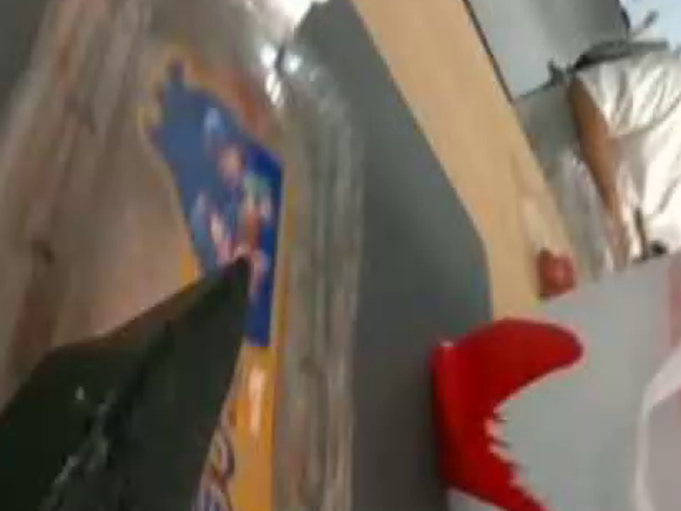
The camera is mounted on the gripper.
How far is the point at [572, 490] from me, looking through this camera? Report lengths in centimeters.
The point at [572, 490] lies at roughly 31.9 centimetres from the camera.
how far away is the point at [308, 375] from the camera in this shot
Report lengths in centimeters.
The distance between the camera and the point at [308, 375] comes out to 31.6 centimetres.
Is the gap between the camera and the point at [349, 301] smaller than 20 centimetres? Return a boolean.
False
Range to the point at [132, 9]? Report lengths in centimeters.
The estimated depth of the point at [132, 9] from the camera is 28.8 centimetres.
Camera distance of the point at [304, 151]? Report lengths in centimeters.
The camera sees the point at [304, 151] at a depth of 36.8 centimetres.
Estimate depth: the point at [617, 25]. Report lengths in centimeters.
The range from the camera to the point at [617, 25] is 325.1 centimetres.
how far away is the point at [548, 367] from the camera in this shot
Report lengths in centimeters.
In this image, the depth of the point at [548, 367] is roughly 35.9 centimetres.
